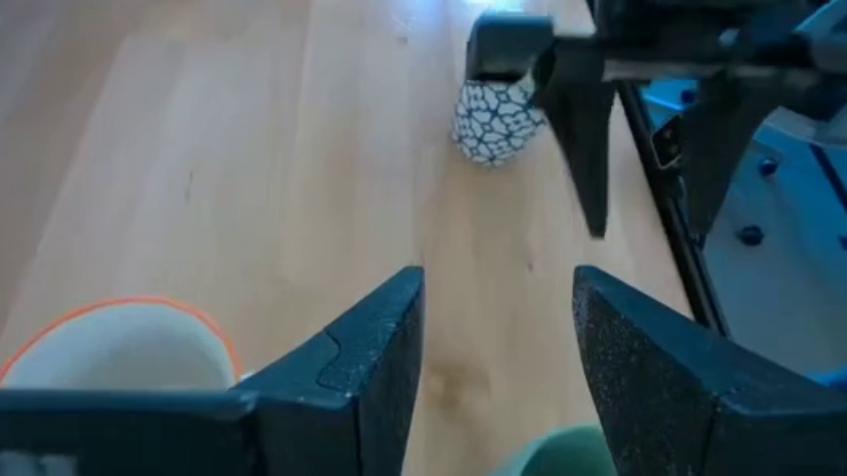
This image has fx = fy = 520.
**How far are the fingers' ends from the orange-rimmed mug? No need to be exact. Write numbers in words.**
twenty centimetres

